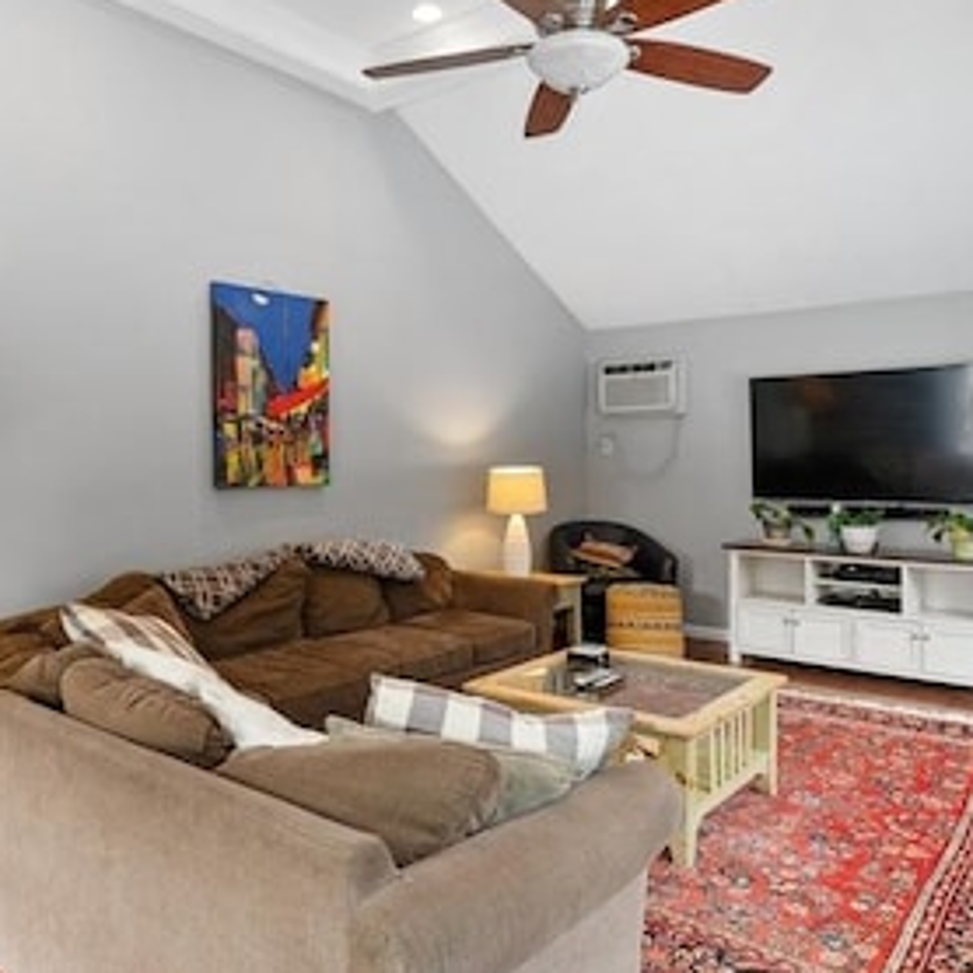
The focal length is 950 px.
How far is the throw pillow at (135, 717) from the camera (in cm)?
201.8
